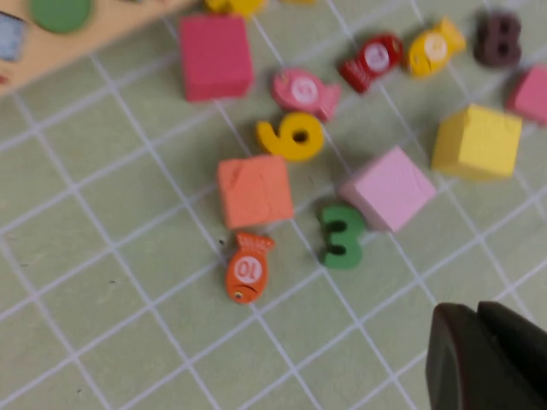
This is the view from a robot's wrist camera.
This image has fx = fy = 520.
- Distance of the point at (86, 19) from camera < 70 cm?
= Yes
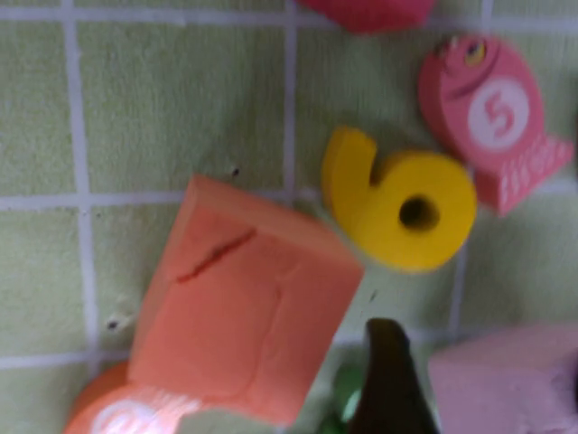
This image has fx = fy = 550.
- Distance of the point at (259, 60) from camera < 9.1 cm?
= No
